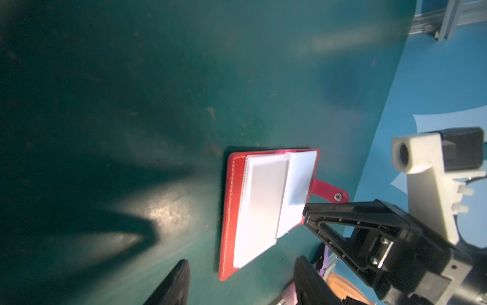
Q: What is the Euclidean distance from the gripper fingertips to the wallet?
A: approx. 78 mm
